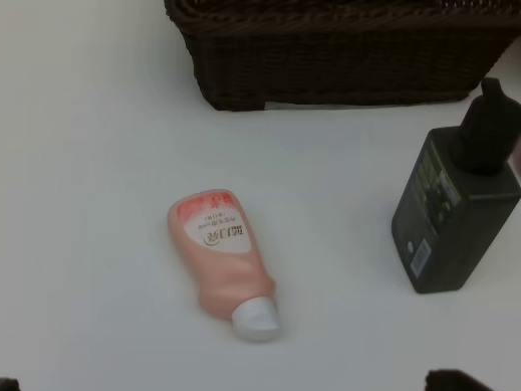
- Ignore everything else; how wide is the white cap? No need to be exact. Tell me briefly.
- Looks like 3 cm.
- How far from the camera would you say the white label is? No need to be exact. Answer in a sentence.
- It's 41 cm away.
- what is distance between the white label near (219, 231) and the dark green rectangular pump bottle near (453, 213)
No need to be exact. Answer in a sentence.
- They're about 15 cm apart.
